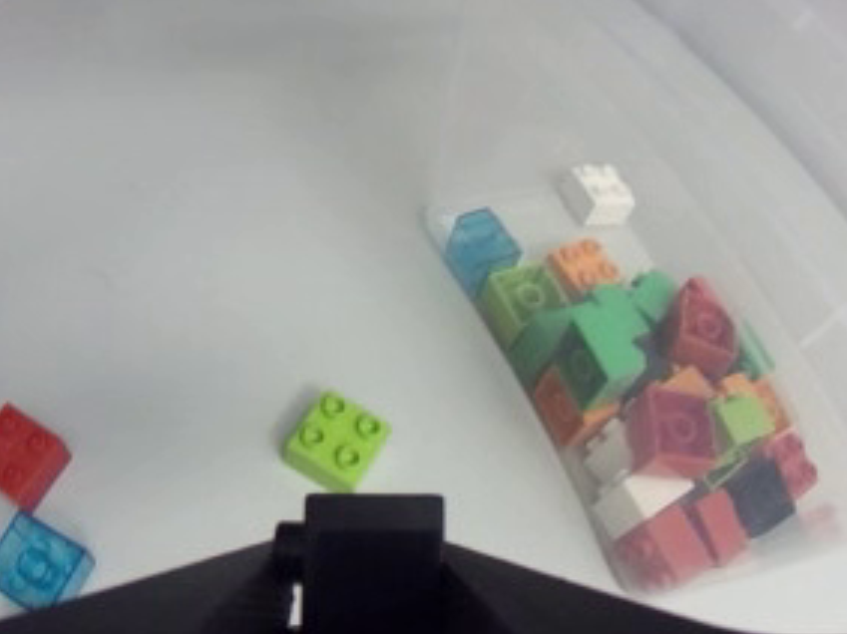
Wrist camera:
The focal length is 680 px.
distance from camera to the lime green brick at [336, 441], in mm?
approximately 267 mm

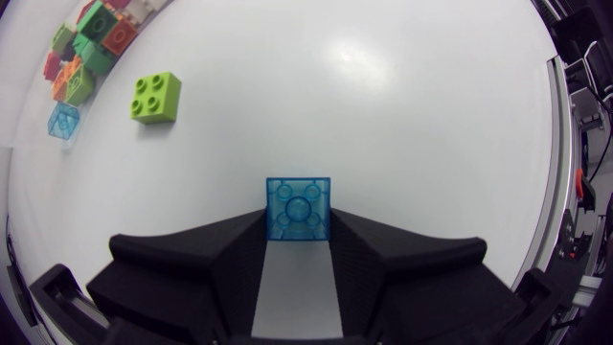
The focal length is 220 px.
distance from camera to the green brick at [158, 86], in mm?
approximately 119 mm

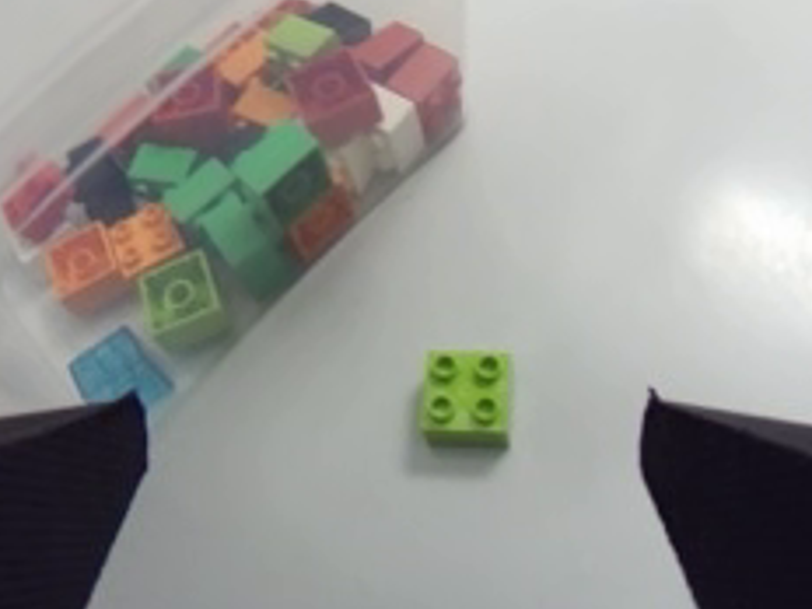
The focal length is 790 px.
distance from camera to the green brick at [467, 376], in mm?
approximately 285 mm

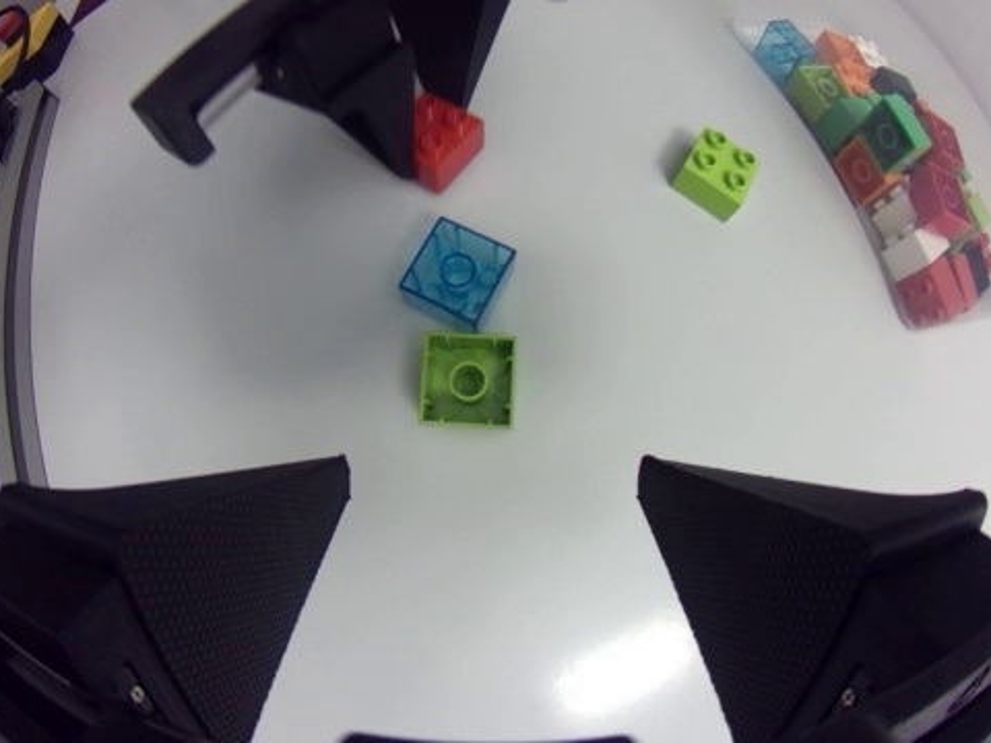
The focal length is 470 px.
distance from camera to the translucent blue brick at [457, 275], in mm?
approximately 170 mm

